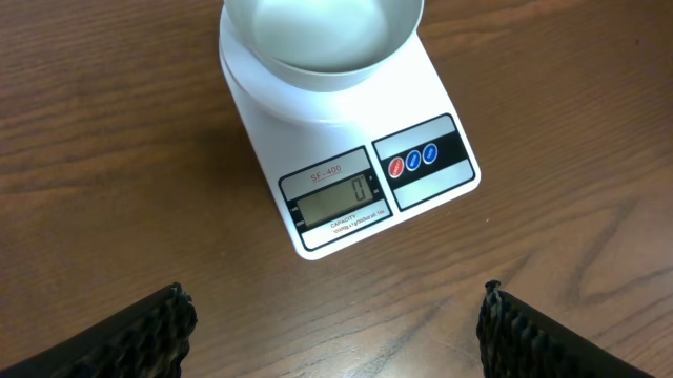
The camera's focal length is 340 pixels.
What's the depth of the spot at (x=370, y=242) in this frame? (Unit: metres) 0.256 metres
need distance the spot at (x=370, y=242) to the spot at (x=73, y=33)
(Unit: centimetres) 28.0 centimetres
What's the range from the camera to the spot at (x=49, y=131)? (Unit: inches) 9.6 inches
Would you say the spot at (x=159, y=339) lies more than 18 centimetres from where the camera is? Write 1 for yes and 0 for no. 0
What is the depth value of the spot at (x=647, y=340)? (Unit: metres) 0.265 metres
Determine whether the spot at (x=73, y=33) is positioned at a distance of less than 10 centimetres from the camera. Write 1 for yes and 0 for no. 0
